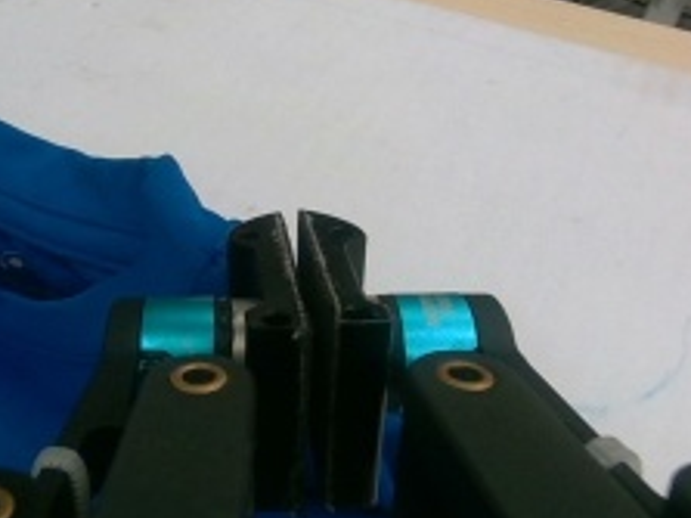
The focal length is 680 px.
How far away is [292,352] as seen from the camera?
8.2 cm

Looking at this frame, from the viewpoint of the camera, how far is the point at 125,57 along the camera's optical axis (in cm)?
33.1

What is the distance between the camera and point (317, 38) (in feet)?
1.150

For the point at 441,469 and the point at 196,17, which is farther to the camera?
the point at 196,17

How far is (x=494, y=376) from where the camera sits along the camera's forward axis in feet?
0.249

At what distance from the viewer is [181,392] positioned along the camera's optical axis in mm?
68

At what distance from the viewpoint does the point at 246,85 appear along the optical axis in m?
0.319

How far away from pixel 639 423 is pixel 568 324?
0.124 feet

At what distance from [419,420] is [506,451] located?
11mm

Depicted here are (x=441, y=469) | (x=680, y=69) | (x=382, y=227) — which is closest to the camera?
(x=441, y=469)

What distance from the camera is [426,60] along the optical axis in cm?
34.1

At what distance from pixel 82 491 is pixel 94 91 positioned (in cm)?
28.4

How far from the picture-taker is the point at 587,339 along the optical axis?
0.763ft

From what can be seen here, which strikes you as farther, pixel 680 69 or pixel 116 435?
pixel 680 69

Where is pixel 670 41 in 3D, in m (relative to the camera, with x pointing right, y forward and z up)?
(0.156, 0.367, 0.107)

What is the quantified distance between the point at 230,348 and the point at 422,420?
0.026 metres

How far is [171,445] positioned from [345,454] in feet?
0.104

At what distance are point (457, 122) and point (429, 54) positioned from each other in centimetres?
5.5

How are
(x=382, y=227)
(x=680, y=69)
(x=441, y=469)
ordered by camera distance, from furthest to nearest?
1. (x=680, y=69)
2. (x=382, y=227)
3. (x=441, y=469)

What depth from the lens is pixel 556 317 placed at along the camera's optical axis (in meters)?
0.237

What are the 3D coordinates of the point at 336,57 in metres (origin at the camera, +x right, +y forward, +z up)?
(-0.006, 0.339, 0.099)

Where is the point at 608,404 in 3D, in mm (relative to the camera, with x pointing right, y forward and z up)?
(77, 217, -44)
